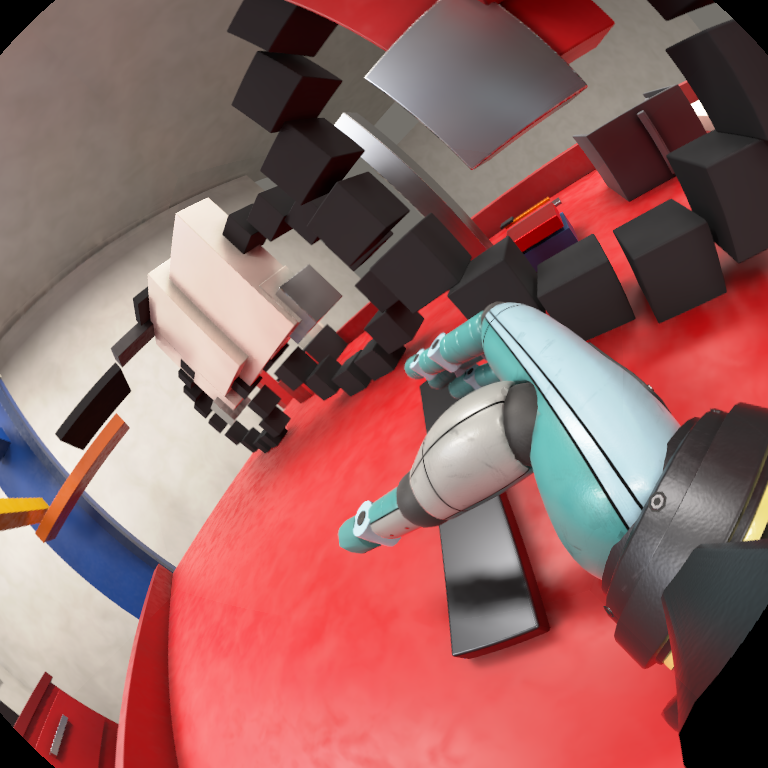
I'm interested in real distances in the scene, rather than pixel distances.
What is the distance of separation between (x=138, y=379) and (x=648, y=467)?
3895mm

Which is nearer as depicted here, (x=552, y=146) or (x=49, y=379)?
(x=49, y=379)

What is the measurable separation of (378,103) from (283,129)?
28.071 ft

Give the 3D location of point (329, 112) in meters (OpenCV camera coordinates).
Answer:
(-1.127, -5.616, 4.466)

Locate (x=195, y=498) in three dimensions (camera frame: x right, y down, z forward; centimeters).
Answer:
(-206.7, 125.6, 273.8)

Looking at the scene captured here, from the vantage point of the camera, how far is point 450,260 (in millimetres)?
281

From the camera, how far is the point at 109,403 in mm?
1207

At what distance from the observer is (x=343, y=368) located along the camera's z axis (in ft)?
2.187

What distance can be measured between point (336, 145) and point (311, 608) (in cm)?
46.6

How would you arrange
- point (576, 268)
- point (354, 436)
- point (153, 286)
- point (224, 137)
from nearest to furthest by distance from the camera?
1. point (576, 268)
2. point (354, 436)
3. point (153, 286)
4. point (224, 137)

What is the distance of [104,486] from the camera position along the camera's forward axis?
6.952 feet

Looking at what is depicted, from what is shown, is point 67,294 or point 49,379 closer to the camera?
point 49,379

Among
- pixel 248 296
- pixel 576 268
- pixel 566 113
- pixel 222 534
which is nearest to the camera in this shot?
pixel 576 268

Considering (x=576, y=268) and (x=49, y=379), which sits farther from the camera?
(x=49, y=379)

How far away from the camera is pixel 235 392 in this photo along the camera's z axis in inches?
36.51

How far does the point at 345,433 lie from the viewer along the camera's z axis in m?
0.545

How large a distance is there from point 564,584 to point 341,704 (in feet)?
0.578

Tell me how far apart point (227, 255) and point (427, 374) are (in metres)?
0.506

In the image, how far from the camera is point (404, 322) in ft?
1.745

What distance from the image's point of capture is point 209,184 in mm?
3780

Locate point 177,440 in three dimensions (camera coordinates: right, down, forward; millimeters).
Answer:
(-2296, 628, 2813)

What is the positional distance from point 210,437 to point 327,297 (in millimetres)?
3204

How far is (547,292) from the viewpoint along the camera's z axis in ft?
0.708
